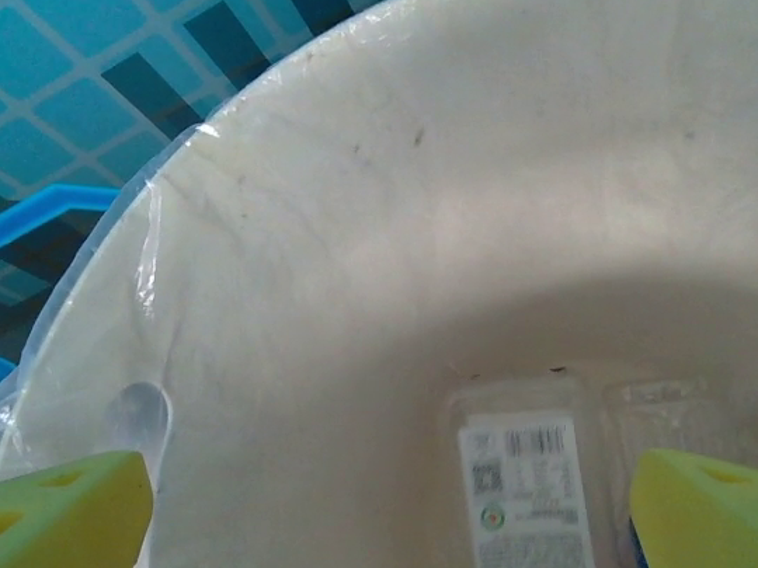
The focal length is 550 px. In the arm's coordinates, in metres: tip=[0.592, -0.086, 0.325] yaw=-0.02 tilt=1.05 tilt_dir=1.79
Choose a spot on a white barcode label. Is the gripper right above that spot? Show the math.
White barcode label: pixel (527, 501)
Where the gripper would land: (566, 563)
Offset right in the image ≈ -0.017 m
Offset up in the image ≈ 0.033 m
Image right, in the arm's axes = (cos(yaw), sin(yaw)) = (cos(-0.02), sin(-0.02)) = (1.000, -0.020)
Image up, in the arm's axes = (-sin(yaw), cos(yaw)) = (0.020, 1.000)
Move = offset right · image right + offset up · image up = -0.017 · (1.000, -0.020) + 0.033 · (0.020, 1.000) = (-0.016, 0.033) m
Goal = tip + move = (0.592, -0.086) + (-0.016, 0.033) = (0.576, -0.053) m
Distance to move = √((-0.016)² + 0.033²) = 0.037 m
Lined up (within 0.02 m)? 0.037 ≥ 0.02, so no
